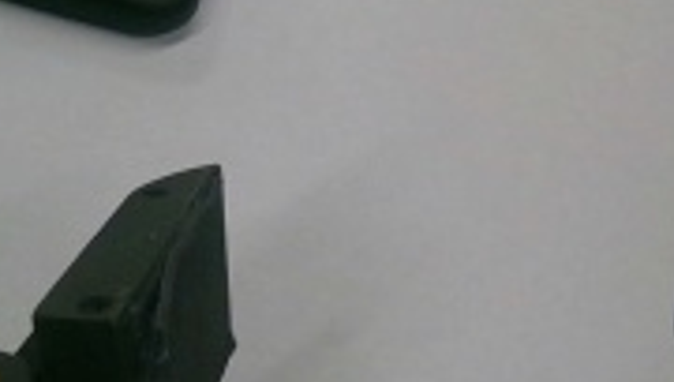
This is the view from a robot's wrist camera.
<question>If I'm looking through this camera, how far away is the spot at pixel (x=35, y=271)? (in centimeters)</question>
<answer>Approximately 15.1 centimeters.</answer>
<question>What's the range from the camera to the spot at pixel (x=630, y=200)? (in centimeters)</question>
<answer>Approximately 20.5 centimeters.</answer>
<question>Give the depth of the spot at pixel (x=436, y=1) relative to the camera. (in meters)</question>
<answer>Approximately 0.220 meters.</answer>
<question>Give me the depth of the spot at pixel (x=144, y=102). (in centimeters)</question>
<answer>Approximately 17.6 centimeters.</answer>
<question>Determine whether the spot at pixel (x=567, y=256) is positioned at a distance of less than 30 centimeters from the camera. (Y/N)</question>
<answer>Y.</answer>
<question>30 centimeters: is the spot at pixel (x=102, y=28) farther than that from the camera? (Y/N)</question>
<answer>N.</answer>
